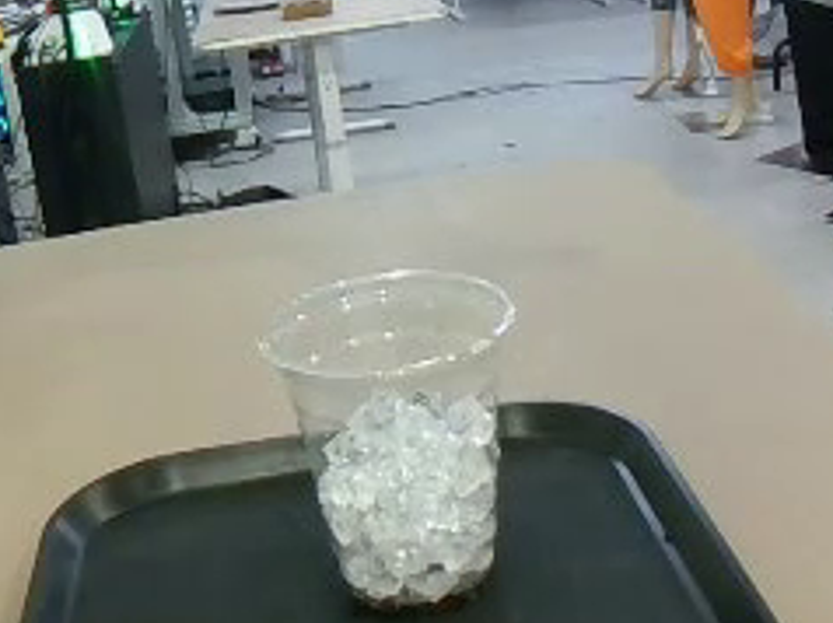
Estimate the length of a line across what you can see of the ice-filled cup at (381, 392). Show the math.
Physical span ≈ 11.5 cm
Edges: (364, 598), (391, 274)
Span in pixels = sqrt((391 - 364)^2 + (598 - 274)^2) = 325 px
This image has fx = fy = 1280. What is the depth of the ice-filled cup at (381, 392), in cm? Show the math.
Distance = focal length * physical span / span in pixels = 1280 * 11.5 / 325 = 45.3 cm
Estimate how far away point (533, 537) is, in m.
0.473
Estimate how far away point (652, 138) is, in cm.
425.2
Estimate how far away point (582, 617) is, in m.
0.421
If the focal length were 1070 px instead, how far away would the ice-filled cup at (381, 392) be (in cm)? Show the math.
Distance = focal length * physical span / span in pixels = 1070 * 11.5 / 325 = 37.9 cm
